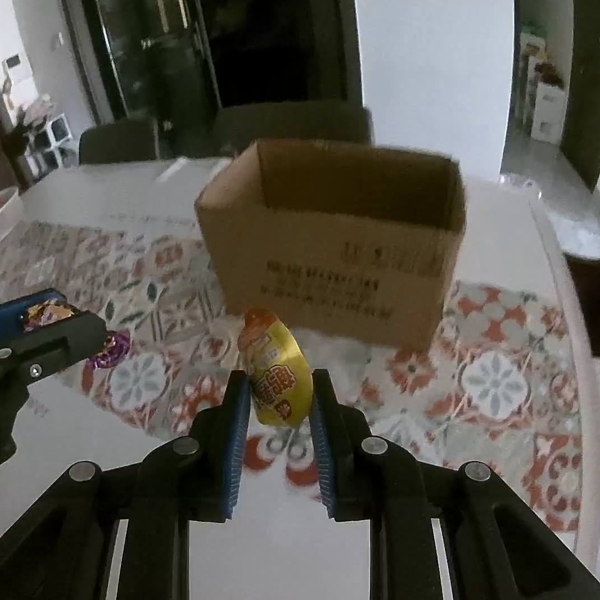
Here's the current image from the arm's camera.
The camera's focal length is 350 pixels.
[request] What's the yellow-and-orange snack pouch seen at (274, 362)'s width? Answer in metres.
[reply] 0.019 m
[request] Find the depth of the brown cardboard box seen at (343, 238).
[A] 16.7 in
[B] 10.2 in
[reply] B
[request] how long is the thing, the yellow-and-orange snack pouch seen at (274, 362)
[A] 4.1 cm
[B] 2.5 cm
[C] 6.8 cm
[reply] A
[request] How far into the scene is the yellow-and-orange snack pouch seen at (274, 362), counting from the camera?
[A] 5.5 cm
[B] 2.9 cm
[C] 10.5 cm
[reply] C
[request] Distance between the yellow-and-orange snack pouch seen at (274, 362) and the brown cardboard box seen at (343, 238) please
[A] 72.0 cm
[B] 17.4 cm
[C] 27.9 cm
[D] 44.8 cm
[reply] B
